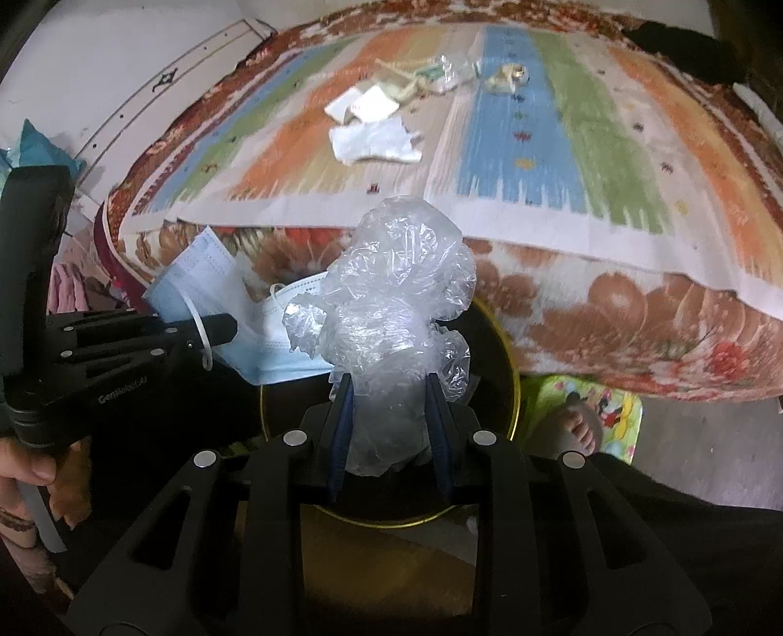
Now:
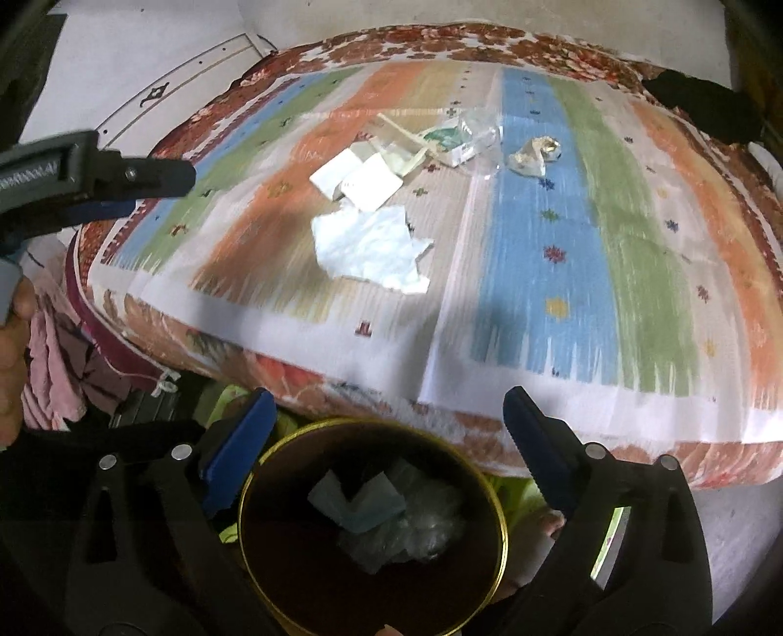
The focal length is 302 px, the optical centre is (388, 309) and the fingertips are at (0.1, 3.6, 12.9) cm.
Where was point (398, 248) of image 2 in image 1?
[397, 136]
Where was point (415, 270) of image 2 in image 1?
[410, 144]
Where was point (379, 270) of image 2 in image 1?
[382, 148]
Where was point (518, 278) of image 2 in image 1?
[492, 149]
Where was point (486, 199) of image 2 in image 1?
[466, 109]
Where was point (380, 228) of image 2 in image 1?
[382, 128]
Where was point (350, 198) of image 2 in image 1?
[357, 117]
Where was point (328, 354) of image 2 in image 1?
[346, 211]
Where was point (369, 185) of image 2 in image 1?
[372, 106]
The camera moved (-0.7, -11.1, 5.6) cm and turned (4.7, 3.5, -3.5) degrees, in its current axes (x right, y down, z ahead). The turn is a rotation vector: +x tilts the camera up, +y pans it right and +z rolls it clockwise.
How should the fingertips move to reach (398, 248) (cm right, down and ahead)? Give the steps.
Match in image 1: (397, 136)
Lens distortion: too large to triangulate
Depth by eye: about 24.5 cm
Right of the camera = (x - centre x) * depth / focal length = (398 - 388) * 24.5 / 302 = 0.8 cm
Down from the camera = (y - centre y) * depth / focal length = (248 - 309) * 24.5 / 302 = -4.9 cm
From the fingertips = (right, down, depth) - fingertips = (0.8, -4.9, 24.5) - (0.1, 3.6, 12.9) = (0.7, -8.5, 11.6) cm
Between the fingers? no
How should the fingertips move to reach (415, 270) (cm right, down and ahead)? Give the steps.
Match in image 1: (410, 144)
Lens distortion: too large to triangulate
Depth by eye: about 22.4 cm
Right of the camera = (x - centre x) * depth / focal length = (415 - 388) * 22.4 / 302 = 2.0 cm
Down from the camera = (y - centre y) * depth / focal length = (270 - 309) * 22.4 / 302 = -2.9 cm
From the fingertips = (right, down, depth) - fingertips = (2.0, -2.9, 22.4) - (0.1, 3.6, 12.9) = (1.9, -6.5, 9.5) cm
Between the fingers? no
